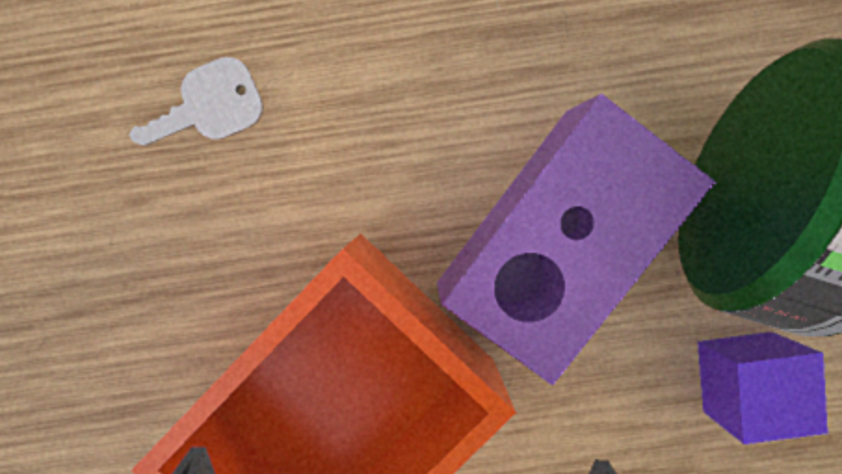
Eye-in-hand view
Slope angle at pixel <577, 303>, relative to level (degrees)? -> 0
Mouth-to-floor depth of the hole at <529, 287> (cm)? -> 3.3
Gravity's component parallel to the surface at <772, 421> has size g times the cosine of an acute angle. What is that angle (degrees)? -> 90
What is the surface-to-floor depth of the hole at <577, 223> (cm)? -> 1.7
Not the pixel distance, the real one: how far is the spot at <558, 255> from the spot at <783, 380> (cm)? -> 9.4
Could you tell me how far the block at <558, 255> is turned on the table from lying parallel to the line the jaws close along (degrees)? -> 56
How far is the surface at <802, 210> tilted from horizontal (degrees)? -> 90
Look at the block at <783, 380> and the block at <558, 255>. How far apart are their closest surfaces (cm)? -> 5.1
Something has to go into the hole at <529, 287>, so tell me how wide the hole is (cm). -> 2.2
